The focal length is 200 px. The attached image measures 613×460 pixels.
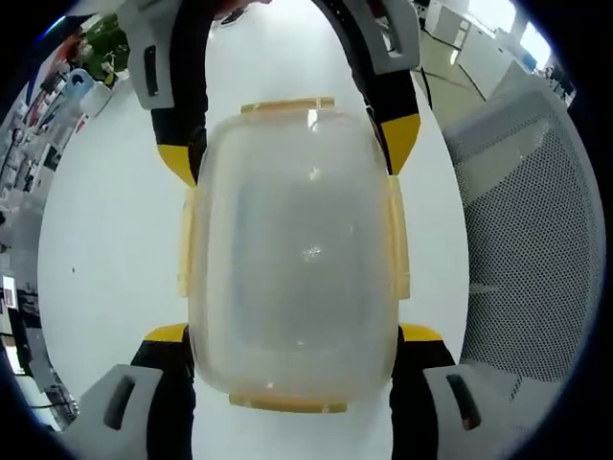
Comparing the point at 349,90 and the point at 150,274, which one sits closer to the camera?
the point at 150,274

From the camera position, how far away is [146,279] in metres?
0.170

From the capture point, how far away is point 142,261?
6.88 inches

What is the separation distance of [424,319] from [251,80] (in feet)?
1.132

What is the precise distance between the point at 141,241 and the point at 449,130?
0.386m

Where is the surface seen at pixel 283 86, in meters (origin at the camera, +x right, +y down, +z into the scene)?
(-0.023, -0.184, 0.209)

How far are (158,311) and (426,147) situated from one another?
0.335 meters

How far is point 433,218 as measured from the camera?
0.159 meters

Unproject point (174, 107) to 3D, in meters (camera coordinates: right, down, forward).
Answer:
(-0.059, -0.057, 0.067)

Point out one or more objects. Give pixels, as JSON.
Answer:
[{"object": "clear container", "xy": [291, 254]}, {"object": "white tabletop", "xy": [105, 240]}]

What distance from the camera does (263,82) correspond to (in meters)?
0.215

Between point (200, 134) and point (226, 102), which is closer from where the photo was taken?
point (200, 134)

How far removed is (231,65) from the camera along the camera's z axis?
0.778 feet

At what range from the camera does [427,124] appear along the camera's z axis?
0.183 m

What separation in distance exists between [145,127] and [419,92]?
42.3 cm

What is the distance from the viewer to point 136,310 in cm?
16.3

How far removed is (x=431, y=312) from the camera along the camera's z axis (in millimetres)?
141

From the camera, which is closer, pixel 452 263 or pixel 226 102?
pixel 452 263
